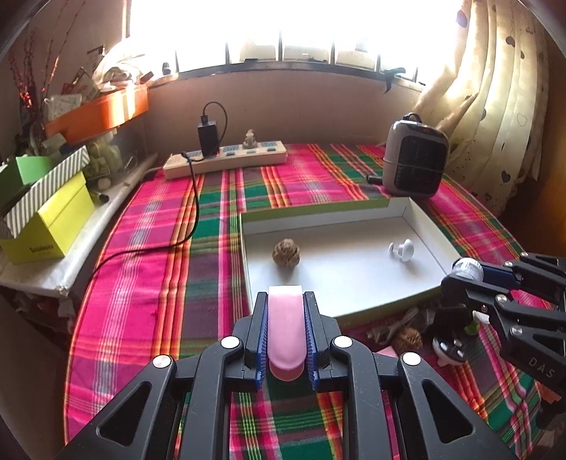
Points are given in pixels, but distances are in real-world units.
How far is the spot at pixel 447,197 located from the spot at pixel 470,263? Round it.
35 cm
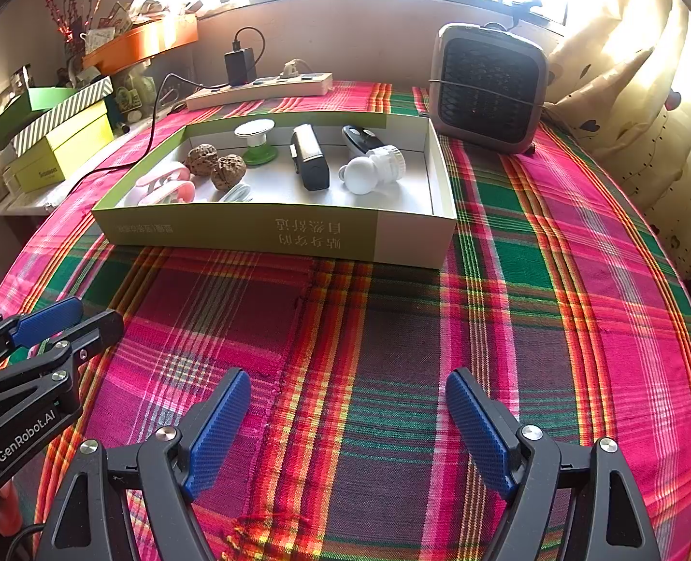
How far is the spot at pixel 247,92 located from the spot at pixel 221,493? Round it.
51 cm
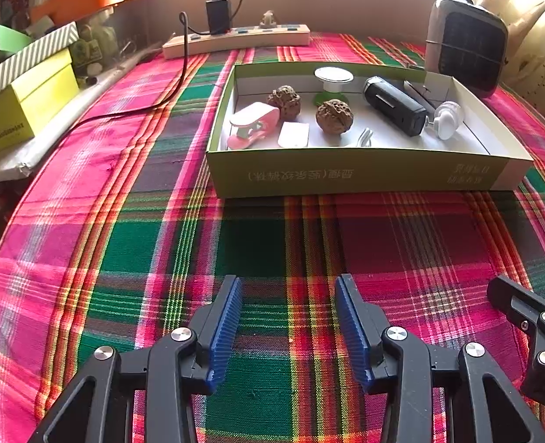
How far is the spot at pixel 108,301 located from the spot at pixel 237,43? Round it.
42 cm
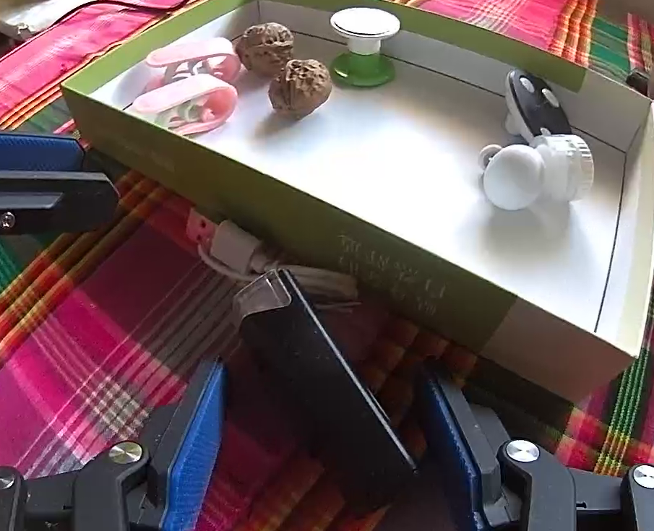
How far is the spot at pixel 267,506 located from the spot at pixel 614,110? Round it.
22 cm
